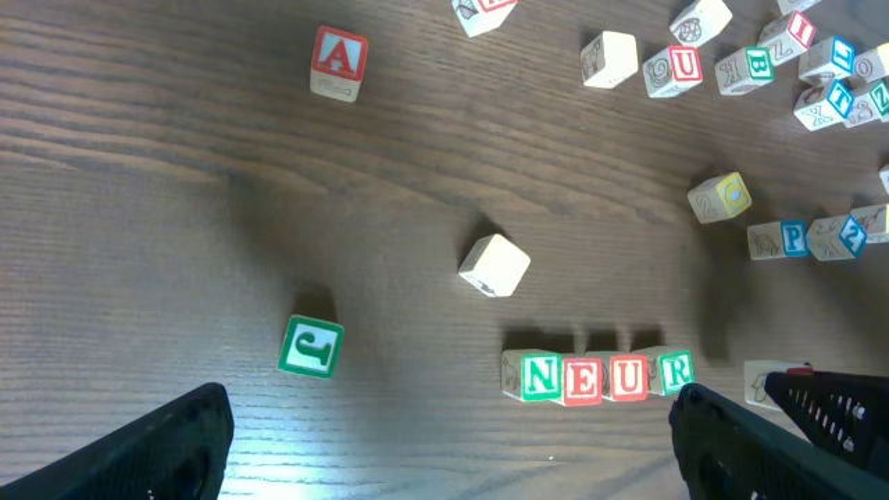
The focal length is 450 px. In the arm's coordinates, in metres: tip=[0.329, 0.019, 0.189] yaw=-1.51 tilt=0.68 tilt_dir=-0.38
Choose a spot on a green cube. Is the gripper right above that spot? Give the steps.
Green cube: pixel (313, 339)
Going straight down, the gripper lands at: (342, 348)
Error right in the picture ≈ -0.020 m
Error up in the picture ≈ 0.006 m
Picture right, in the arm's axes = (cos(yaw), sin(yaw)) = (cos(-1.51), sin(-1.51)) = (0.061, -0.998)
Picture up, in the arm's axes = (-sin(yaw), cos(yaw)) = (0.998, 0.061)
Move = error right · picture right + error up · picture up = -0.020 · (0.061, -0.998) + 0.006 · (0.998, 0.061) = (0.005, 0.020) m
New position = tip + move = (0.329, 0.019) + (0.005, 0.020) = (0.334, 0.039) m
Distance to move = √(0.005² + 0.020²) = 0.021 m
Lined up (within 0.02 m)? 0.021 ≥ 0.02, so no
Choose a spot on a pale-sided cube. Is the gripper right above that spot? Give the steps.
Pale-sided cube: pixel (609, 57)
Going straight down, the gripper lands at: (342, 348)
Error right in the picture ≈ 0.180 m
Error up in the picture ≈ 0.212 m
Picture right, in the arm's axes = (cos(yaw), sin(yaw)) = (cos(-1.51), sin(-1.51)) = (0.061, -0.998)
Picture up, in the arm's axes = (-sin(yaw), cos(yaw)) = (0.998, 0.061)
Move = error right · picture right + error up · picture up = 0.180 · (0.061, -0.998) + 0.212 · (0.998, 0.061) = (0.223, -0.167) m
New position = tip + move = (0.329, 0.019) + (0.223, -0.167) = (0.552, -0.148) m
Distance to move = √(0.223² + (-0.167)²) = 0.279 m
Lined up (within 0.02 m)? 0.279 ≥ 0.02, so no
